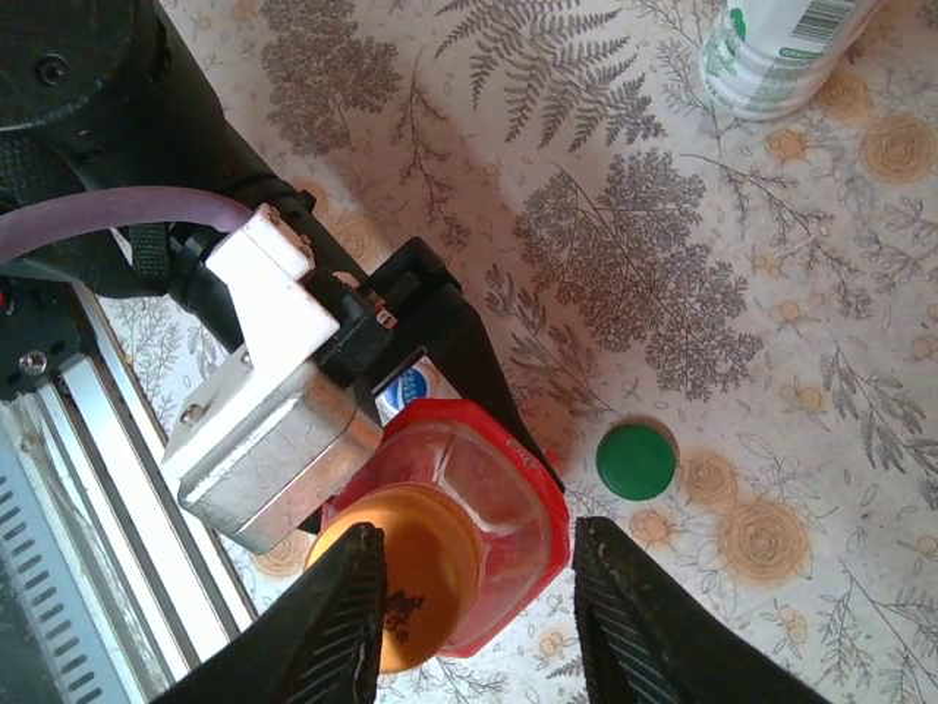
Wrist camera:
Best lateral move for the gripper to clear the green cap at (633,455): left.
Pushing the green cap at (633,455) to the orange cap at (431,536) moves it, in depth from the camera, closer
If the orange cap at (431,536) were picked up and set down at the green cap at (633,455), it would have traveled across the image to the right.
